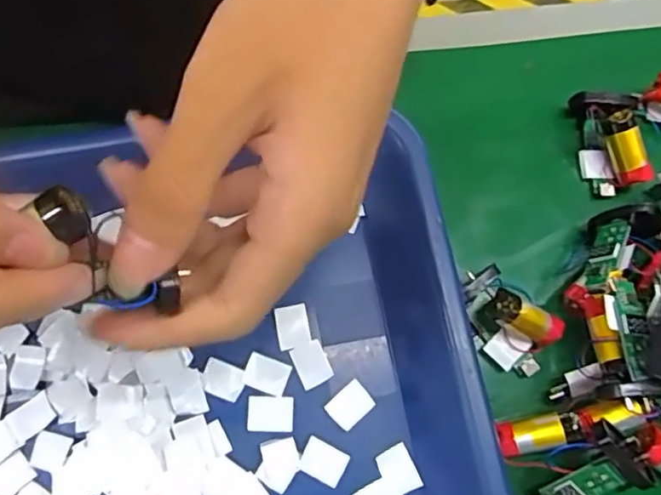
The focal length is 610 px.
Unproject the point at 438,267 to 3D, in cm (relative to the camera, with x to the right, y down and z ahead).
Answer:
(4.7, 0.9, 26.8)

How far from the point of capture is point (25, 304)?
147 millimetres

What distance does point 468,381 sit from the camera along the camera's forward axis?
0.256m

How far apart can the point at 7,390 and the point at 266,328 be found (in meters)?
0.120

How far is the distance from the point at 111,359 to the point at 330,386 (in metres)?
0.101

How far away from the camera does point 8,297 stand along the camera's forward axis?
14.3cm

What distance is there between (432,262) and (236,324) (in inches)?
4.77

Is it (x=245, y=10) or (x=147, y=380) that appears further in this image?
(x=147, y=380)

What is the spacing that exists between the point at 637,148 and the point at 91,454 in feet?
0.956

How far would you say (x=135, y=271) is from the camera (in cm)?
16.5

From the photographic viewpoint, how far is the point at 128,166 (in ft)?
0.666

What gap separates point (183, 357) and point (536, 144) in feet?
0.702

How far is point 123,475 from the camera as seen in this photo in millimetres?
260

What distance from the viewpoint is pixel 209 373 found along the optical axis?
0.905ft

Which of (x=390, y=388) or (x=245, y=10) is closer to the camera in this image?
(x=245, y=10)

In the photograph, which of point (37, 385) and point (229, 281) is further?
point (37, 385)

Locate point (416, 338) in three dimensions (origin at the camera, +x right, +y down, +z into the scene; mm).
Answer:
(39, 41, 275)

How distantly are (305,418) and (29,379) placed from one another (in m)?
0.127

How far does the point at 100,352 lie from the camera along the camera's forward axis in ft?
0.897

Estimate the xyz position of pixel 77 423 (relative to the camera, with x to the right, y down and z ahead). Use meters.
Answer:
(-0.113, 0.079, 0.266)

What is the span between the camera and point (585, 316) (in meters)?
0.281
